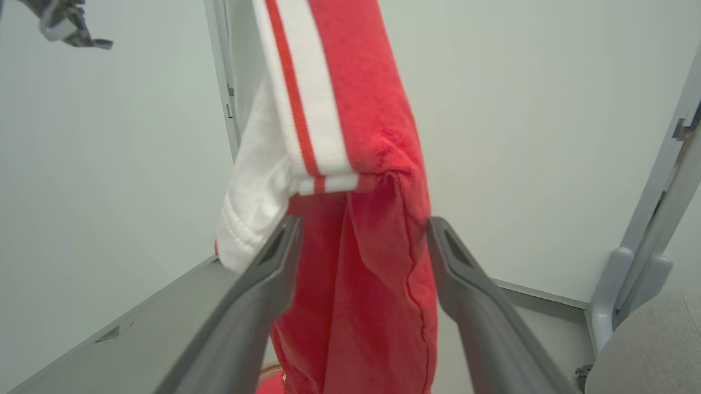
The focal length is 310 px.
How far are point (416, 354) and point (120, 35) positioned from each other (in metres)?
0.690

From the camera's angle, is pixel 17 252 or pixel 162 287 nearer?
pixel 17 252

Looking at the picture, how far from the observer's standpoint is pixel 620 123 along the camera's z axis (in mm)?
516

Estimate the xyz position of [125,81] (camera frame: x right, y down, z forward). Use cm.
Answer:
(-41.1, -21.2, 55.7)

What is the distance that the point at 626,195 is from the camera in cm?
55.1

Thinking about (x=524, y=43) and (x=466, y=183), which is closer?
(x=524, y=43)

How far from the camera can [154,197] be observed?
65.5 centimetres

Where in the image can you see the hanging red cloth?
(379, 99)

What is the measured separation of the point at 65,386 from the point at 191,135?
0.558 metres

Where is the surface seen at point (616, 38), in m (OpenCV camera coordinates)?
(0.431, -0.257, 0.476)

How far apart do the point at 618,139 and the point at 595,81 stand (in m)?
0.111

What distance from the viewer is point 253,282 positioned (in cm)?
8.2

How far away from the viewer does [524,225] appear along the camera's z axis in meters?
0.651

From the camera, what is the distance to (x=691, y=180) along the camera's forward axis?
0.498 meters

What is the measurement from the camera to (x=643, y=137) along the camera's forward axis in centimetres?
50.8

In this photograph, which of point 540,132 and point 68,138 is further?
point 540,132

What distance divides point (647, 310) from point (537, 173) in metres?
0.297

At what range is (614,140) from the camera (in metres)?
0.529
